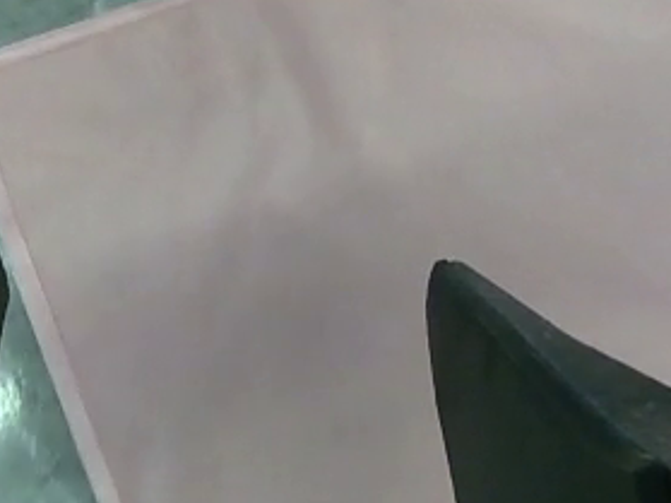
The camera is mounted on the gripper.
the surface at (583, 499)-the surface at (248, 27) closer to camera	the surface at (583, 499)
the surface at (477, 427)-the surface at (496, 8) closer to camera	the surface at (477, 427)
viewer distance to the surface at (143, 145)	350 mm
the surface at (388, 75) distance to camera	375 mm
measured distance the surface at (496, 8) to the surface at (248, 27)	104 mm
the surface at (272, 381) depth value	354 mm
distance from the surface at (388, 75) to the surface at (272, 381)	128 mm
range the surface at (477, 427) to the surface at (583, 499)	38 mm
